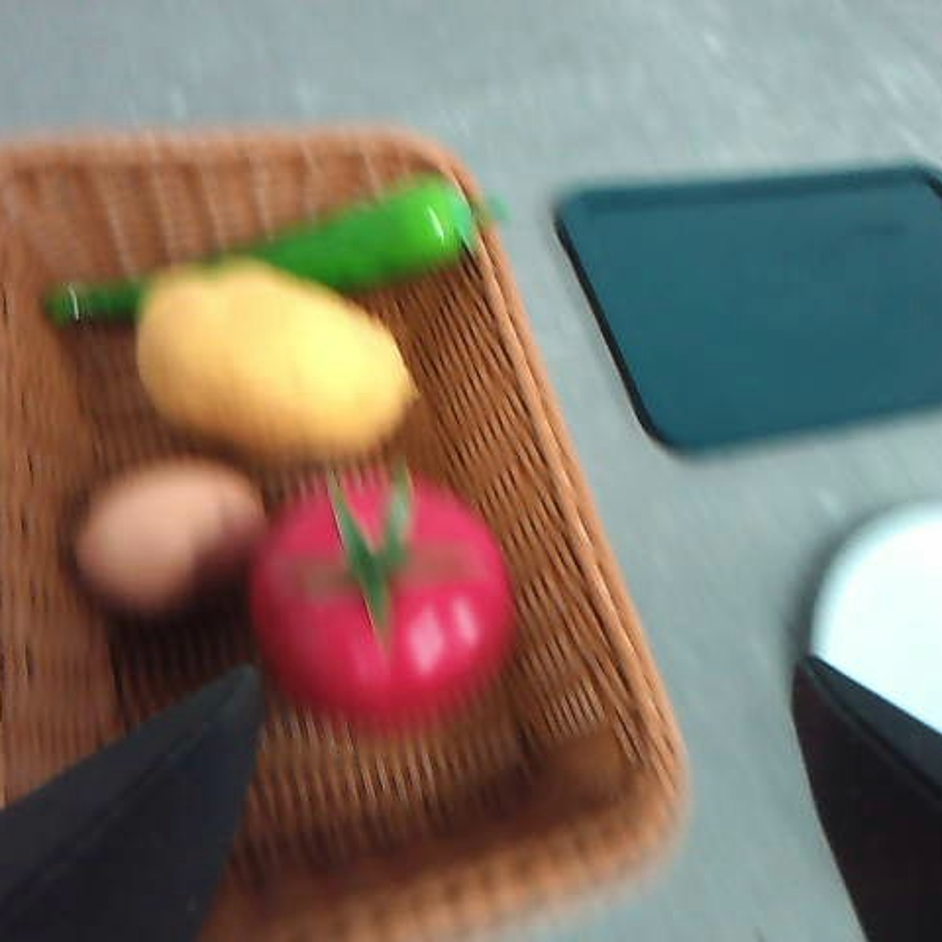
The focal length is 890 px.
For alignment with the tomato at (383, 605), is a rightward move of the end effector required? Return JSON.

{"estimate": false}

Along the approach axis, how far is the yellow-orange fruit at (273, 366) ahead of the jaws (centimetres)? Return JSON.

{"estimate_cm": 19.7}

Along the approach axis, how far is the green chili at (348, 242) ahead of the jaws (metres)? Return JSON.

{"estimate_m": 0.260}

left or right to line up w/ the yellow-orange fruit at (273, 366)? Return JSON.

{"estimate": "left"}

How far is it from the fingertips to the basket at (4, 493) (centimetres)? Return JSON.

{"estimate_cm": 22.5}

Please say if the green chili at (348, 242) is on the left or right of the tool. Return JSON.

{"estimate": "left"}

